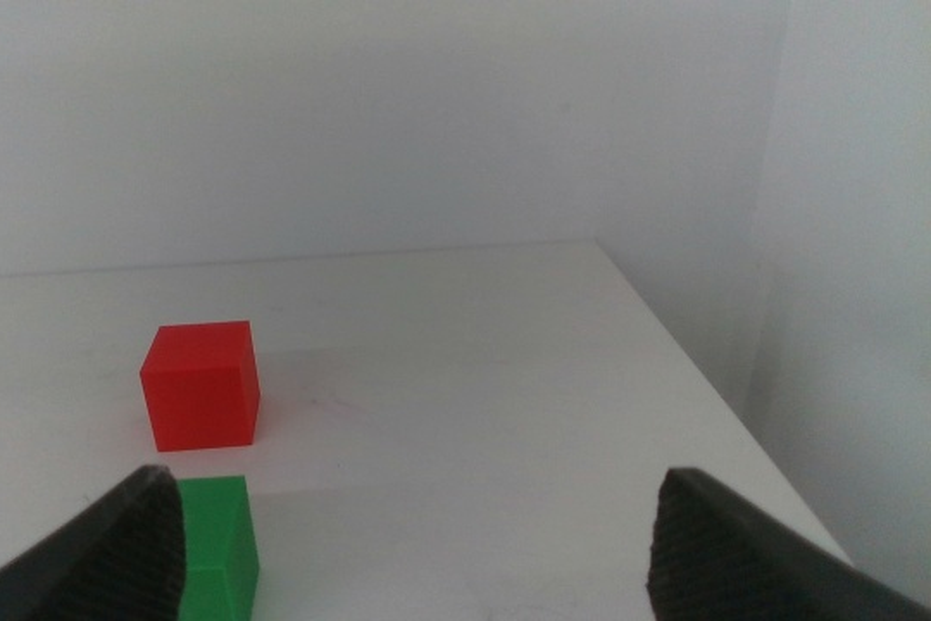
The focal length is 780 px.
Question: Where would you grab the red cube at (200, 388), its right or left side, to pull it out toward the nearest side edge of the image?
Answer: left

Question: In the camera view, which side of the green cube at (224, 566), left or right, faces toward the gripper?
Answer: right

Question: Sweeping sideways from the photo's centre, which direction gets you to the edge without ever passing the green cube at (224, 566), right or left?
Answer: right

